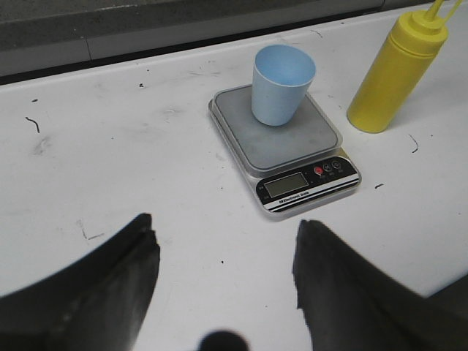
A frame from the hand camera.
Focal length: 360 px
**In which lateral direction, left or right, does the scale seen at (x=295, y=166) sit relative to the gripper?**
right

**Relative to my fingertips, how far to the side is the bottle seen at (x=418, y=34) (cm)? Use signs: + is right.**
22.0

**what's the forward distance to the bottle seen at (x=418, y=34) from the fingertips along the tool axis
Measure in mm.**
348

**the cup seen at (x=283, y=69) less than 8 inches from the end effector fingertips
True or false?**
False

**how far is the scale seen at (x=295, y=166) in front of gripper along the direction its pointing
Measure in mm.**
331

